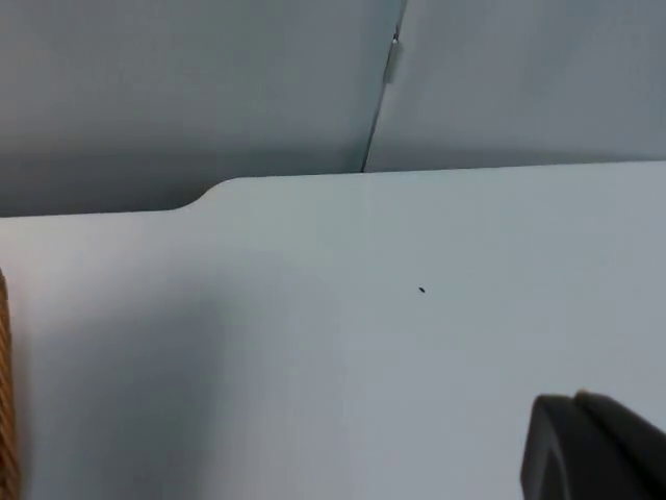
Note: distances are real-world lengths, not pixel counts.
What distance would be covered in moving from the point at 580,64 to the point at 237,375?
0.361 meters

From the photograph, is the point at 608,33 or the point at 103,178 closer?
the point at 608,33

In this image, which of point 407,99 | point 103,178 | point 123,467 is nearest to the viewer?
point 123,467

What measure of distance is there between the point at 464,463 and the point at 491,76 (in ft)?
0.994

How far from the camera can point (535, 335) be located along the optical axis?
524mm

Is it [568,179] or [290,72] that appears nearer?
[290,72]

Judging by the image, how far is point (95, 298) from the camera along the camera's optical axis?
0.506m

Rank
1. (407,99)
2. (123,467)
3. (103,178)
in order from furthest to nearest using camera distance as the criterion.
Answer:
(103,178)
(407,99)
(123,467)

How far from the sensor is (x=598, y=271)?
0.552 m

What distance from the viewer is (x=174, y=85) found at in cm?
50.2

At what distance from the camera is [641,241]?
56.7 centimetres

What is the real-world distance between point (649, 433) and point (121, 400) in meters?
0.435

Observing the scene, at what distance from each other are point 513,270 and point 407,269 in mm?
92

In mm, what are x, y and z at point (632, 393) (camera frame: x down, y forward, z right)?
(100, 512, 240)

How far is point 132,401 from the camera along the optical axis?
1.567 feet

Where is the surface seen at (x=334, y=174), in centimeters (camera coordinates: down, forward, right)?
(-8.4, 57.0, 0.2)

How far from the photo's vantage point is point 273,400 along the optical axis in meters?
0.486

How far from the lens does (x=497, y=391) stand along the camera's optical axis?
1.652 feet

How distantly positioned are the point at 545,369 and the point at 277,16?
339 mm

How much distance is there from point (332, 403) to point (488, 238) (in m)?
0.201

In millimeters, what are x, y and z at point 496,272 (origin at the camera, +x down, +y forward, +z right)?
(4, 544, 141)

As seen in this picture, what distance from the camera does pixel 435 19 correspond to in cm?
45.5

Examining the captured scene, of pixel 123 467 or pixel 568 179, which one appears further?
pixel 568 179
